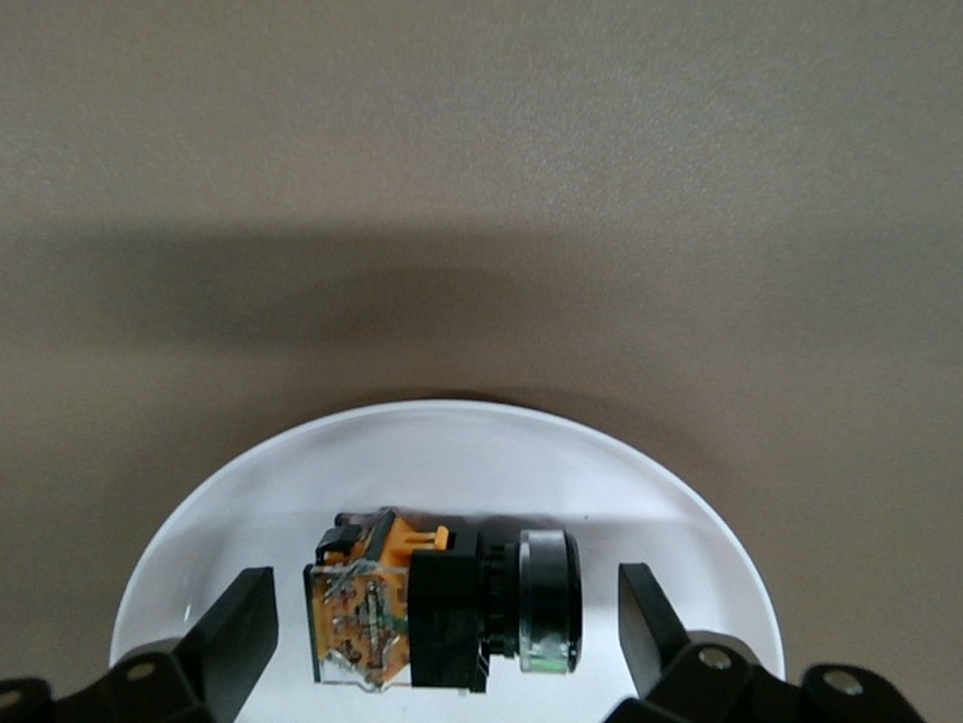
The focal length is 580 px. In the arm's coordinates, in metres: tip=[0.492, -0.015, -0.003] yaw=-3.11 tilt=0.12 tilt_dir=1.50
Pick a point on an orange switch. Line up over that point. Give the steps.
Orange switch: pixel (437, 601)
Going straight down, the gripper lands at: (446, 576)
Gap right in the picture: about -0.001 m
Gap up in the picture: about 0.009 m, ignoring height (the point only appears below the landing spot because of the viewpoint)
Picture right, in the arm's axes = (cos(yaw), sin(yaw)) = (cos(-3.11), sin(-3.11)) = (-1.000, -0.032)
Picture up, in the arm's axes = (-sin(yaw), cos(yaw)) = (0.032, -1.000)
Move = gap right * picture right + gap up * picture up = -0.001 * (-1.000, -0.032) + 0.009 * (0.032, -1.000) = (0.001, -0.009) m
Goal = tip + move = (0.492, -0.015) + (0.001, -0.009) = (0.493, -0.024) m
Length of the move = sqrt(0.001^2 + (-0.009)^2) = 0.009 m
Already lined up (within 0.02 m)? 0.009 < 0.02, so yes
